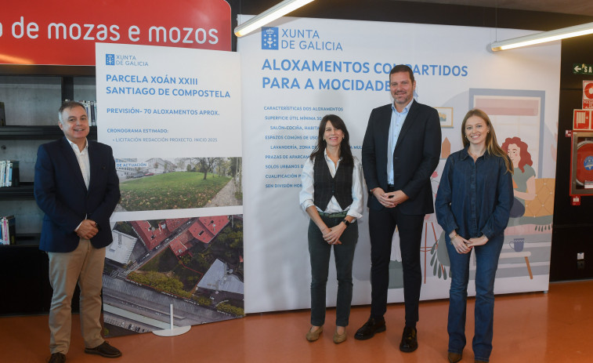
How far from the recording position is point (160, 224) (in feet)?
12.0

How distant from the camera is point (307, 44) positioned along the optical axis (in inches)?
162

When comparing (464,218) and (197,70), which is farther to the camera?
(197,70)

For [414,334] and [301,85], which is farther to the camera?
[301,85]

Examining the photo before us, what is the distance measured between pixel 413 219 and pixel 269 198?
1.36 meters

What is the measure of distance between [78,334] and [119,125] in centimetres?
177

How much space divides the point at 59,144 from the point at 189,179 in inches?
39.7

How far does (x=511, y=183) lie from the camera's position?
118 inches

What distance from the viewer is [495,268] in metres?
3.02

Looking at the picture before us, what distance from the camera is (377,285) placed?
11.7 feet

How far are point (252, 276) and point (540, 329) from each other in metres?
2.53

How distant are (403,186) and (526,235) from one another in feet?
7.20

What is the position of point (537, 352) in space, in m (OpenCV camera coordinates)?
(1.81, 1.28, 3.34)

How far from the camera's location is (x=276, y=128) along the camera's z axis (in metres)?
4.09

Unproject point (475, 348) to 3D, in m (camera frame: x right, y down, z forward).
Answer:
(1.25, 1.17, 3.12)

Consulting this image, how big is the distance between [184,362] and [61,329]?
893 mm

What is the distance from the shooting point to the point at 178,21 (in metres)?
4.09

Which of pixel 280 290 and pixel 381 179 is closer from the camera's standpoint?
pixel 381 179

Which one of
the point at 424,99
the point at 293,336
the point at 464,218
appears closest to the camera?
the point at 464,218

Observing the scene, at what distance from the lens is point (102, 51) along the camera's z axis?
348 cm

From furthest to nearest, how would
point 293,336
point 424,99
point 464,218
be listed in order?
point 424,99, point 293,336, point 464,218

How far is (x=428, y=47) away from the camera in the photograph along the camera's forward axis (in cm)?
436

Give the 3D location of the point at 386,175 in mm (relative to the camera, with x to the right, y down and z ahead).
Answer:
(694, -48, 3426)
